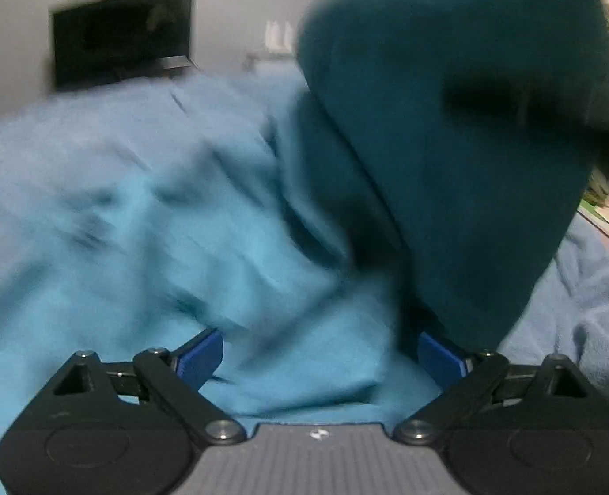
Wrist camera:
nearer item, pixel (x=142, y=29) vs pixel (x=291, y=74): pixel (x=291, y=74)
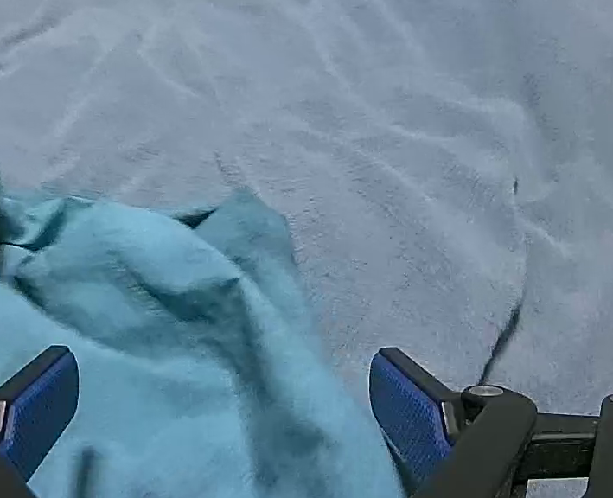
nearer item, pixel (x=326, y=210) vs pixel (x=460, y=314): pixel (x=460, y=314)
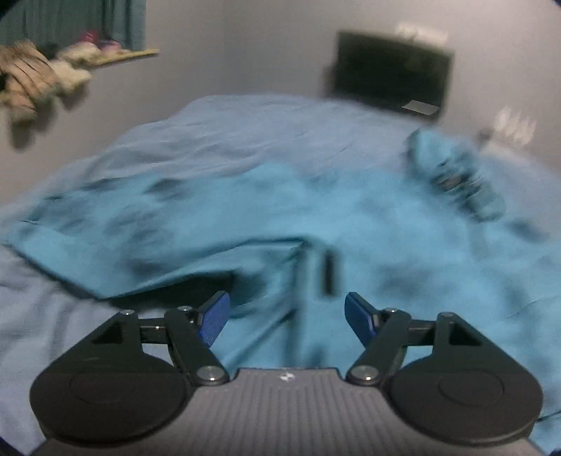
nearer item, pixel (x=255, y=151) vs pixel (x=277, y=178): pixel (x=277, y=178)
